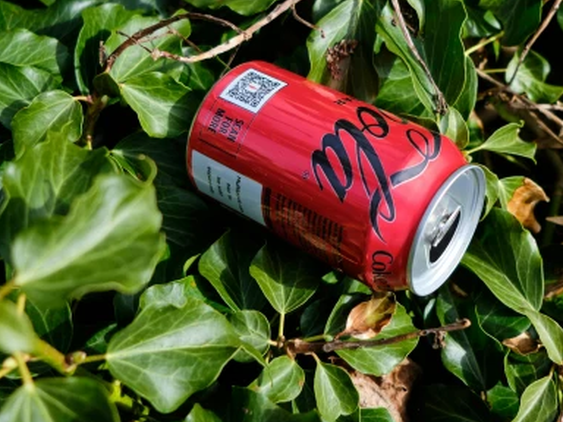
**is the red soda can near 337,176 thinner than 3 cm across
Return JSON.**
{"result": false}

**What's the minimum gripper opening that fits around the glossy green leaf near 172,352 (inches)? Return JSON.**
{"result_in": 1.7}

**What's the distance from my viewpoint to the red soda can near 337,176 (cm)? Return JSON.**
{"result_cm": 36.5}

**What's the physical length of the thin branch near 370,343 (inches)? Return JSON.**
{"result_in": 3.0}

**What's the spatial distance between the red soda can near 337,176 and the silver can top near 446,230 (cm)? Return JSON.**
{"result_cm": 6.3}

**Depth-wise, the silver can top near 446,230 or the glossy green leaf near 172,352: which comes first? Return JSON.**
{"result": "glossy green leaf"}

